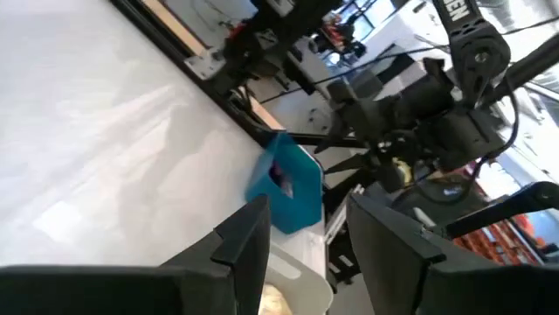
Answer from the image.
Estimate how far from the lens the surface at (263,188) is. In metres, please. The depth is 0.449m.
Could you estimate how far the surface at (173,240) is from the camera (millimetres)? It's about 325mm away.
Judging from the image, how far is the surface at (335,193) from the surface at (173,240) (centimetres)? About 42.4cm apart.
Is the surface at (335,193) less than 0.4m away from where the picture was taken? No
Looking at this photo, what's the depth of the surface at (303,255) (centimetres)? That's 49.5cm.
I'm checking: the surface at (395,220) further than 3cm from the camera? Yes
